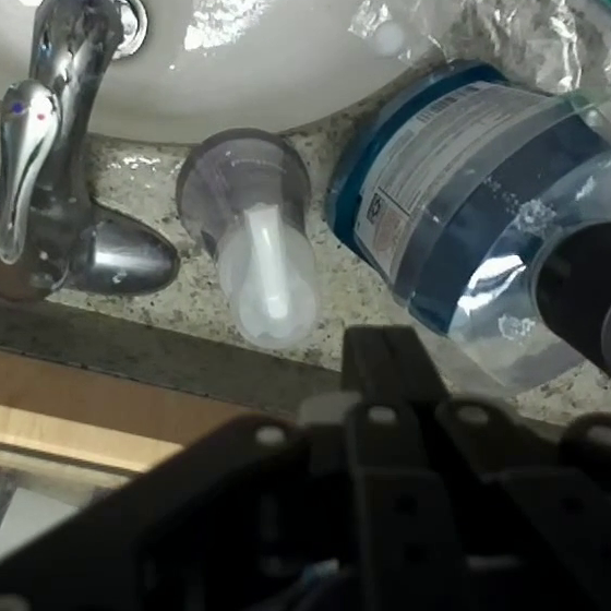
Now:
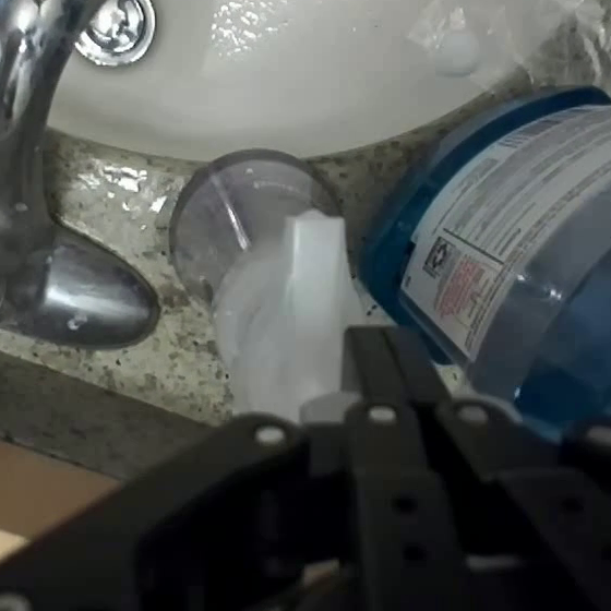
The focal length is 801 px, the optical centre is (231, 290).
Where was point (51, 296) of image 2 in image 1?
[98, 260]
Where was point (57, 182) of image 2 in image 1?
[92, 173]
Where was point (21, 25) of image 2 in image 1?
[61, 70]
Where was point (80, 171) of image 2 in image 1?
[108, 163]
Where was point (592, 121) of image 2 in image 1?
[473, 102]
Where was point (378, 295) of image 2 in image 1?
[340, 235]
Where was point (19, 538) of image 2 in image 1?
[106, 429]
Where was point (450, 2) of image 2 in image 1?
[377, 1]
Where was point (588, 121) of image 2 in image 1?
[471, 102]
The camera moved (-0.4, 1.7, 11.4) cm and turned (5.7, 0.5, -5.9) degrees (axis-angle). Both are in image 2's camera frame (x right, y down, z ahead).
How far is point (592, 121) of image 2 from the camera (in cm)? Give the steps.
Match in image 1: (473, 102)
Lens distortion: small
With the camera's turn undone = (473, 102) rotated by (-5.7, -0.5, 5.9) degrees = (475, 209)
Parallax in x = 475 - 592 = -117 px
Pixels from centre = 475 - 231 = 244 px
Depth = (focal length × move right - pixels from centre × move ahead) / parallax = (801 × (-0.4) - 244 × 11.4) / (-117) = (-320.4 - 2781.6) / (-117) = -3102 / (-117) = 26.5 cm
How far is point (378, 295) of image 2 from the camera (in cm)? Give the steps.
Match in image 1: (340, 235)
Lens distortion: small
With the camera's turn undone = (340, 235) rotated by (-5.7, -0.5, 5.9) degrees = (334, 326)
Parallax in x = 334 - 378 = -44 px
Pixels from centre = 334 - 231 = 103 px
Depth = (focal length × move right - pixels from centre × move ahead) / parallax = (801 × (-0.4) - 103 × 11.4) / (-44) = (-320.4 - 1174.2) / (-44) = -1494.6 / (-44) = 34.0 cm
